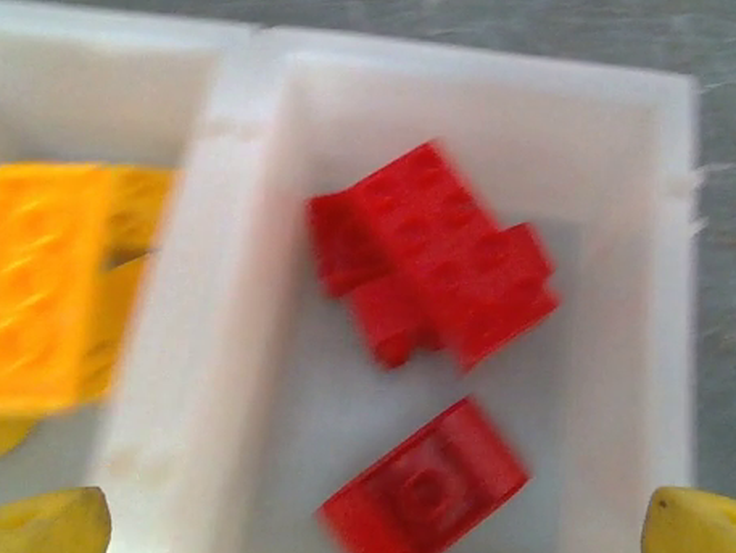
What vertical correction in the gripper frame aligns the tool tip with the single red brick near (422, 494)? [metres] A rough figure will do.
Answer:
0.07 metres down
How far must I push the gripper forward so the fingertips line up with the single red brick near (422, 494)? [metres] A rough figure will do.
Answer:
0.07 metres
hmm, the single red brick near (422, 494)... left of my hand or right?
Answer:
right
